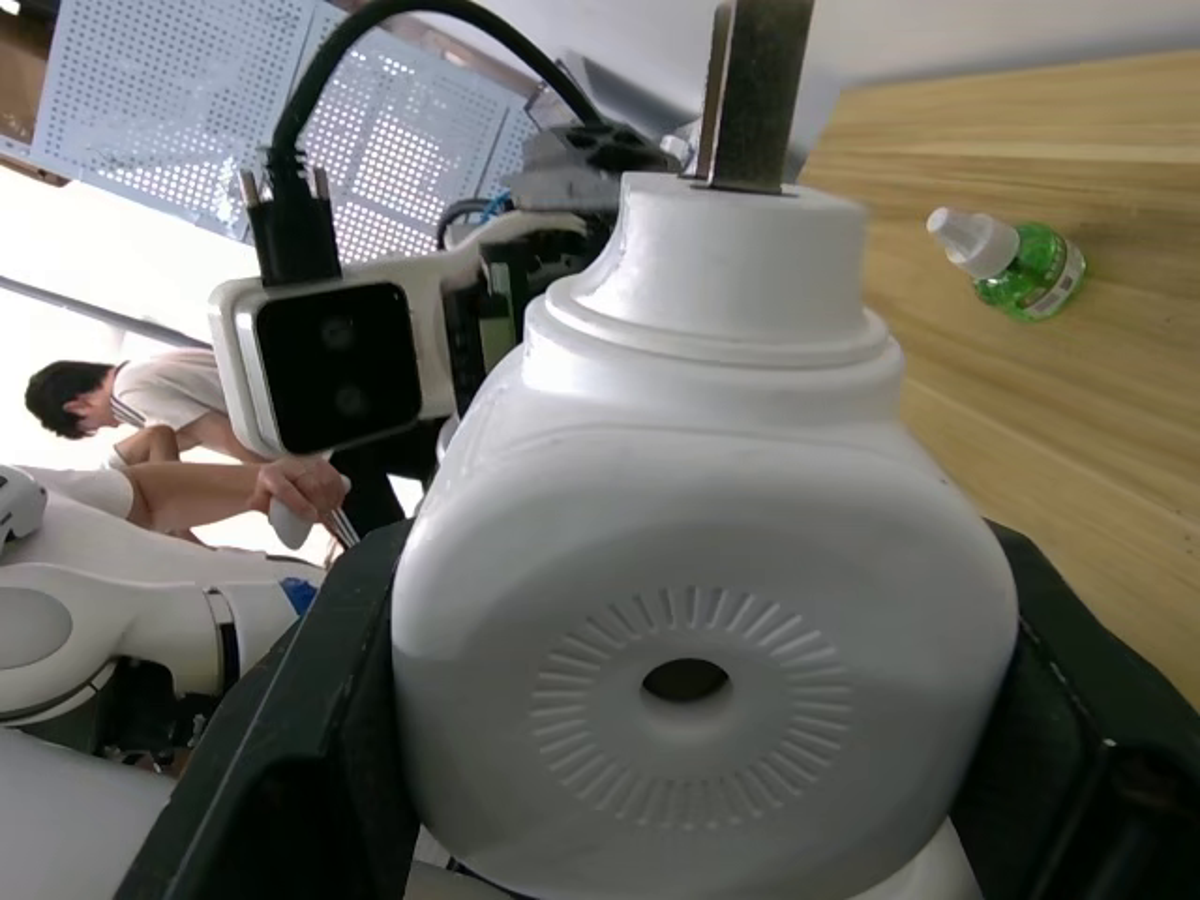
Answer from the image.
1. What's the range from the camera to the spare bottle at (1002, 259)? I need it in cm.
Approx. 35.2 cm.
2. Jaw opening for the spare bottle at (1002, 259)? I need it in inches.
Approx. 1.5 in.
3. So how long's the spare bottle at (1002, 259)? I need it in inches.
Approx. 3.1 in.
